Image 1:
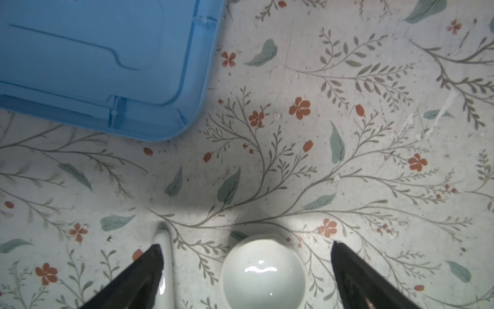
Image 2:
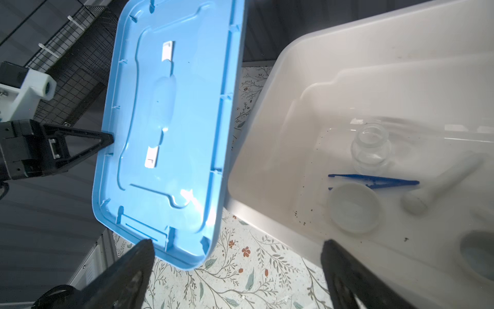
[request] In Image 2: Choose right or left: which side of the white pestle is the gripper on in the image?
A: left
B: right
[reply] A
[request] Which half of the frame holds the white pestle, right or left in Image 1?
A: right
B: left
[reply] B
